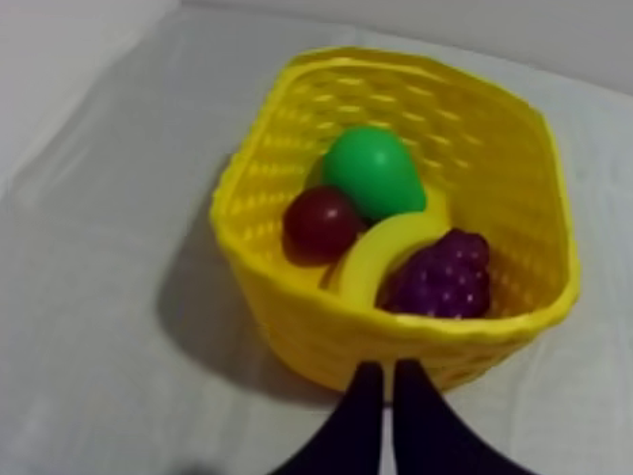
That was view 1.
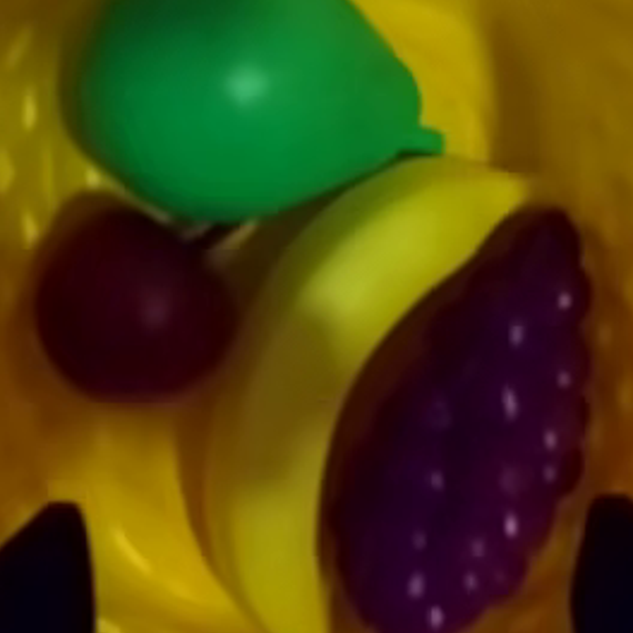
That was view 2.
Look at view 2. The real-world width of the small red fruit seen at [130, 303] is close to 47 mm.
